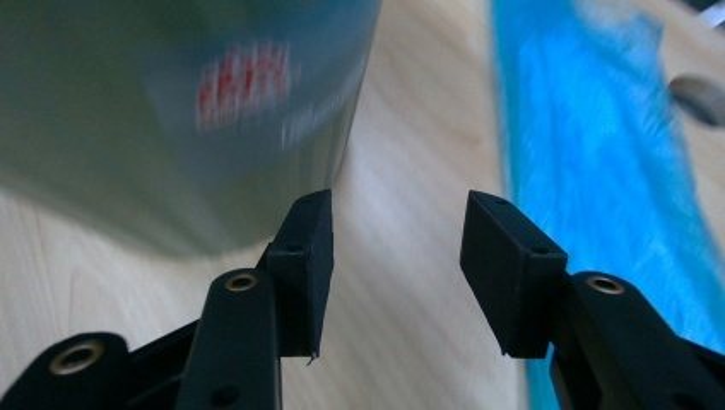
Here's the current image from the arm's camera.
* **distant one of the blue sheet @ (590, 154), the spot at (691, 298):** the blue sheet @ (590, 154)
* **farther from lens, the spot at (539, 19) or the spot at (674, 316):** the spot at (539, 19)
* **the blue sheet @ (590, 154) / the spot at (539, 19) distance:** 127 millimetres
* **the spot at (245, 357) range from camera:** 53 millimetres
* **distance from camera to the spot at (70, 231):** 188 millimetres
